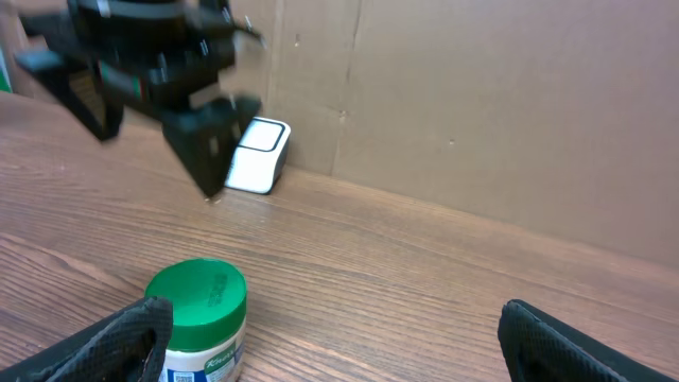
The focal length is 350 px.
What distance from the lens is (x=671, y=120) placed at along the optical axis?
49.0 centimetres

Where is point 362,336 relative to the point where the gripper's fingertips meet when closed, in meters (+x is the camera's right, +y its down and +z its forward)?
(0.025, 0.105, 0.231)

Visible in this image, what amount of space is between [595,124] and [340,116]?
0.402m

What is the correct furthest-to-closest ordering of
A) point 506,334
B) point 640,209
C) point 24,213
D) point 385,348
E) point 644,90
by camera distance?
point 640,209, point 644,90, point 24,213, point 385,348, point 506,334

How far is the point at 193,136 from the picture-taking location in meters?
0.192

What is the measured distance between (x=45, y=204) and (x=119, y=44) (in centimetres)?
36.4

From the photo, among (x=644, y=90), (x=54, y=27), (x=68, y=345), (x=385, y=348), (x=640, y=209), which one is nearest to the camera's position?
(x=68, y=345)

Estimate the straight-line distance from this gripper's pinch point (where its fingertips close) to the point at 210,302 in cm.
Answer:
16.0

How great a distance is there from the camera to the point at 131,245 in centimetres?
38.7

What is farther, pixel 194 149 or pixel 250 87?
pixel 250 87

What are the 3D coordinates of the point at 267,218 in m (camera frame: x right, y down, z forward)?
(-0.097, 0.040, 0.487)

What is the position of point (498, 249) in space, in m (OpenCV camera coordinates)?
(0.242, 0.090, 0.513)

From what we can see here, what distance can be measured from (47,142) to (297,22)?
0.479m

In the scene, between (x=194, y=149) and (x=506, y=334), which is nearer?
(x=506, y=334)

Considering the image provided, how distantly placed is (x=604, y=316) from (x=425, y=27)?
18.20 inches

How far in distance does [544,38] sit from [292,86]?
0.406m

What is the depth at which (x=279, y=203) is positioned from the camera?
531 millimetres

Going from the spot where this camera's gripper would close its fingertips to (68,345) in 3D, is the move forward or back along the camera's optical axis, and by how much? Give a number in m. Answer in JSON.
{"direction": "back", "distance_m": 0.030}

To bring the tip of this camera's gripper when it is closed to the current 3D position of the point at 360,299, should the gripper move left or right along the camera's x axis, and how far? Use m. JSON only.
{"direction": "right", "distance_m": 0.026}

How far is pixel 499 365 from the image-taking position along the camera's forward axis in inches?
12.59

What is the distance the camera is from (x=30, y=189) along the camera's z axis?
0.454 m

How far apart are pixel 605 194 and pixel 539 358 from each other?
60.9cm

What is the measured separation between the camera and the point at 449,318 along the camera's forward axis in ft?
1.198

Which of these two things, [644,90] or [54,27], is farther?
[644,90]

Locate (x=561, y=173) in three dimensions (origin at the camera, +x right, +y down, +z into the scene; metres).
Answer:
(0.365, -0.026, 0.554)

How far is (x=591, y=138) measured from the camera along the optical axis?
0.525 metres

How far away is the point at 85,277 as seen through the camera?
0.333 meters
